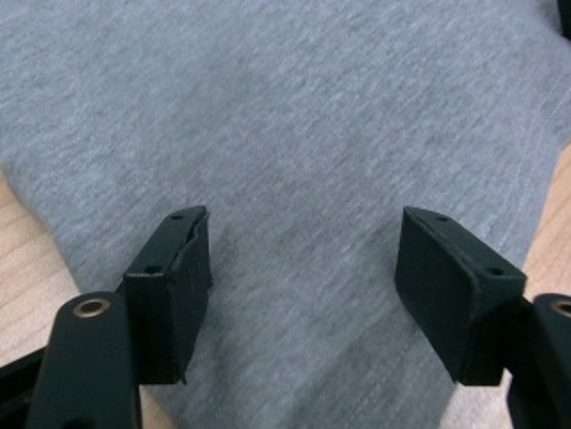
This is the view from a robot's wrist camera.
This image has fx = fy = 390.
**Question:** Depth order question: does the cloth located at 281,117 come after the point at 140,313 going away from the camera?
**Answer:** yep

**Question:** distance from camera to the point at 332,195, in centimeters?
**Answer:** 10 cm

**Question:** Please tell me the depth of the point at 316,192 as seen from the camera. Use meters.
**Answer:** 0.10 m

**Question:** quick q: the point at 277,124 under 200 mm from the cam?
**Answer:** yep

